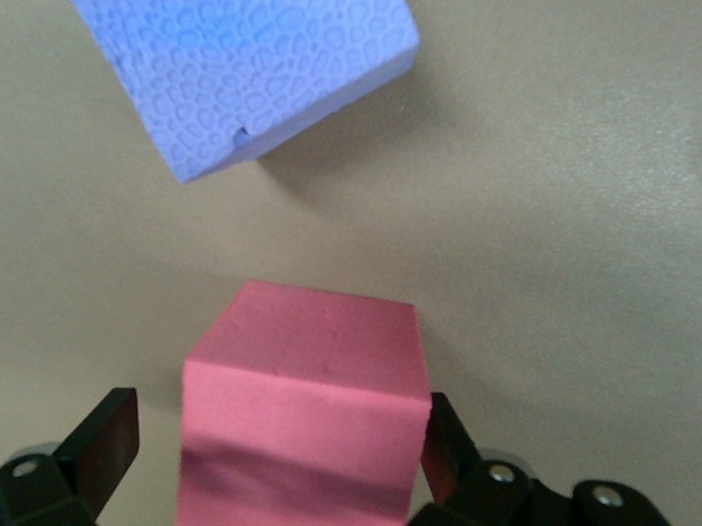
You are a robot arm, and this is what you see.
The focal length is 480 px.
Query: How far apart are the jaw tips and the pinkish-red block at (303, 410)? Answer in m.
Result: Roughly 0.056 m.
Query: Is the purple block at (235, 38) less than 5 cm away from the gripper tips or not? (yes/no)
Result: No.
